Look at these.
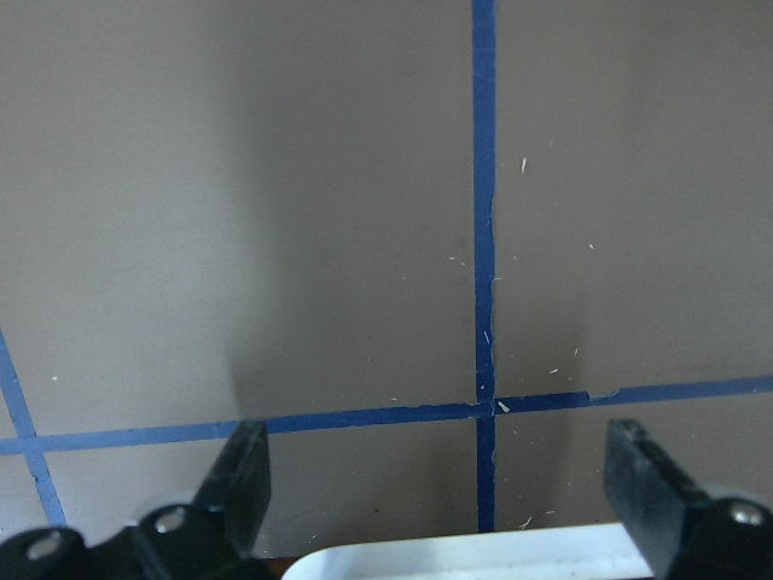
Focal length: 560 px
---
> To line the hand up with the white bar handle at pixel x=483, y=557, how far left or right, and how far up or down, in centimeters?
right: 1.2 centimeters, down: 2.7 centimeters
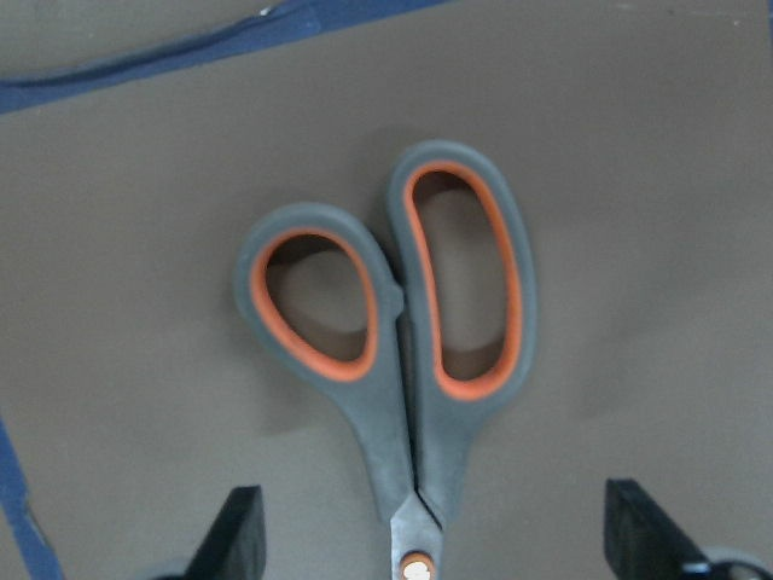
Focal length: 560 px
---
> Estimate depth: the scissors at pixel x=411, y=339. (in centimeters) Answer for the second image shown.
15.6 centimeters
